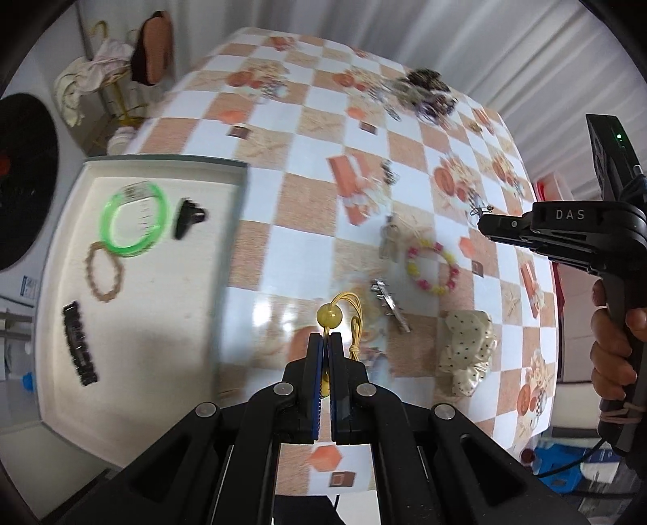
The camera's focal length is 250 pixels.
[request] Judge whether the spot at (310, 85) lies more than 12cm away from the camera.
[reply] yes
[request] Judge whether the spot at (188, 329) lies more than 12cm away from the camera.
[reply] yes
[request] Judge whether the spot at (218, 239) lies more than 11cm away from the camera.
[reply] yes
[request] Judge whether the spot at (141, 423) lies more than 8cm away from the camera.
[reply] yes
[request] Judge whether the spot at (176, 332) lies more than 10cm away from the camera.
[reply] yes
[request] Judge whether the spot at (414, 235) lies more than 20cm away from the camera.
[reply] yes
